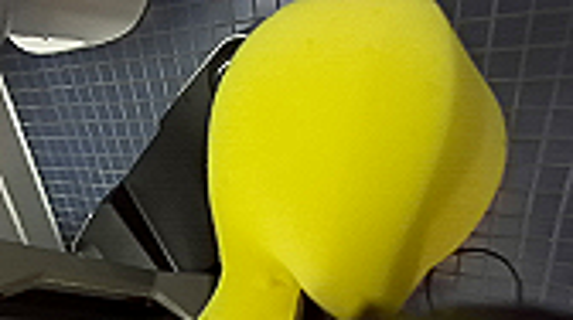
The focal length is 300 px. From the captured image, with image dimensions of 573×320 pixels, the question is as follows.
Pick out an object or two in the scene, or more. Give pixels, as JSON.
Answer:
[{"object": "yellow sponge", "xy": [349, 161]}]

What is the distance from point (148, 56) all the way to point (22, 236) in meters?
0.810

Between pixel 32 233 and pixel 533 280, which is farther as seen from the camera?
pixel 32 233

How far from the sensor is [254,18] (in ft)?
1.982

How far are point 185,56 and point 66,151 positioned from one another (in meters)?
0.558

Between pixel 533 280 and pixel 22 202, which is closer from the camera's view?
pixel 533 280

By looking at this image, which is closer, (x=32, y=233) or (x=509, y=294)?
(x=509, y=294)

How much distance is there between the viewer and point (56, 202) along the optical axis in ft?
3.402

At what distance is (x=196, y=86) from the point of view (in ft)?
1.270

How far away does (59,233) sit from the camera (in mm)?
1095

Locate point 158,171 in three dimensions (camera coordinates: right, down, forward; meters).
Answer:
(-0.209, 0.016, 0.519)

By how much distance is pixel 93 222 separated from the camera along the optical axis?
1.849ft

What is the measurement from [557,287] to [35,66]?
55.24 inches

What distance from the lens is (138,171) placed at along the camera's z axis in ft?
1.814

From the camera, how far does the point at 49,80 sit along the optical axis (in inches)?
33.44

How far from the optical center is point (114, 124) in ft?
2.714

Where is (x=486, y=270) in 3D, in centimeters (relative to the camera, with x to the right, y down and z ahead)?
(45.1, 23.5, 64.2)

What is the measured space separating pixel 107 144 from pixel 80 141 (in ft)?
0.353
